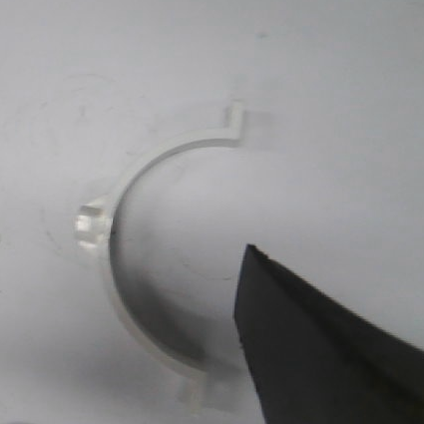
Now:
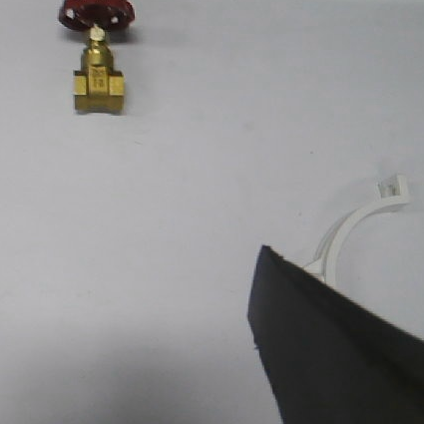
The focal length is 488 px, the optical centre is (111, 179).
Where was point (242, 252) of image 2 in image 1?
out of view
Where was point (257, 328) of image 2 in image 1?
on the gripper
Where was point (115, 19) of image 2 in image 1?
out of view
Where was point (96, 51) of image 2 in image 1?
out of view
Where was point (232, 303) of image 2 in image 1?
out of view
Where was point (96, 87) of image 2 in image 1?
out of view
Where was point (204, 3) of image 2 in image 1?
out of view
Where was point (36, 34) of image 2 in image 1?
out of view
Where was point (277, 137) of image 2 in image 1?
out of view
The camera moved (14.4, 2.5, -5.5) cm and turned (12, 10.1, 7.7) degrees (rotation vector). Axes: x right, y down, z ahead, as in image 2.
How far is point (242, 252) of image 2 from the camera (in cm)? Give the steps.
Same point in image 1: out of view, so can't triangulate
Estimated depth ≈ 32.0 cm
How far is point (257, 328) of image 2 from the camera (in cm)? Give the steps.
Same point in image 1: it moves with the camera, so can't triangulate
Estimated depth ≈ 11.3 cm
